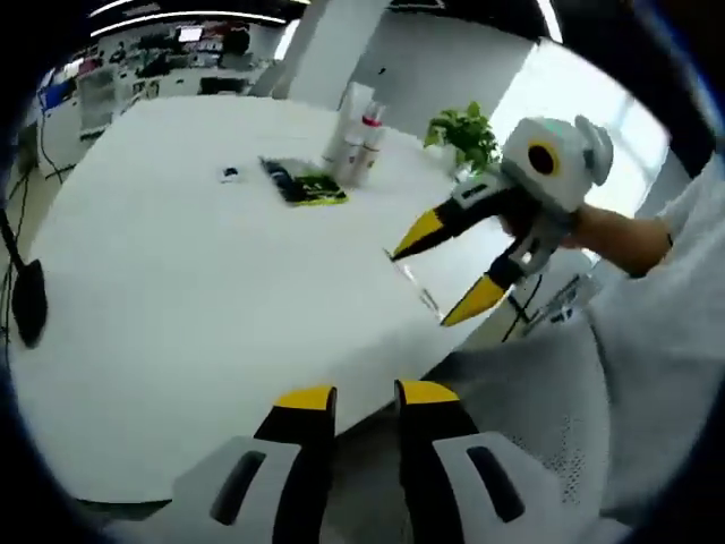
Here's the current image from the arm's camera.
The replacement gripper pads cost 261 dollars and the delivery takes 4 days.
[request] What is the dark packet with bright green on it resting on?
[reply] the white table
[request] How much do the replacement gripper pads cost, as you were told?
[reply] 261 dollars
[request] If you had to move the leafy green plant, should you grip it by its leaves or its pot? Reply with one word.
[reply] Pot
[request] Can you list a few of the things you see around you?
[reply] plant, bottles, table, grippers, packet
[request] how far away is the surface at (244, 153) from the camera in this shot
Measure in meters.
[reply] 0.367
